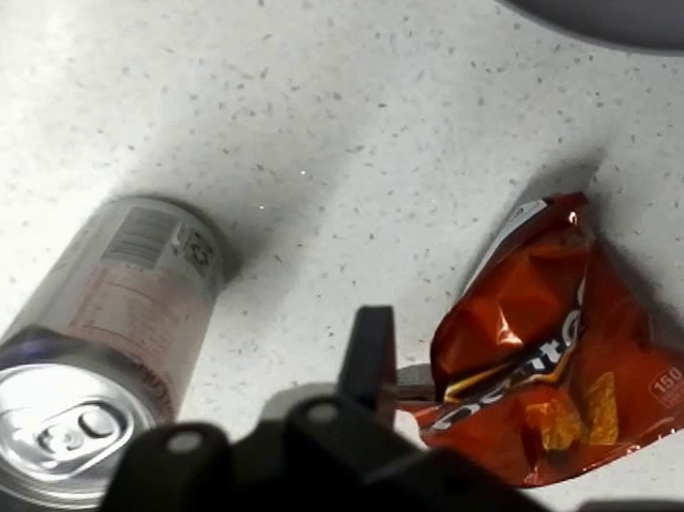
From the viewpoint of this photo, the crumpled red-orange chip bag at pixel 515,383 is 28.7 centimetres away.
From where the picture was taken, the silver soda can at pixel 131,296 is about 25.4 centimetres away.
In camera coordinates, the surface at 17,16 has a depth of 28.3 centimetres.
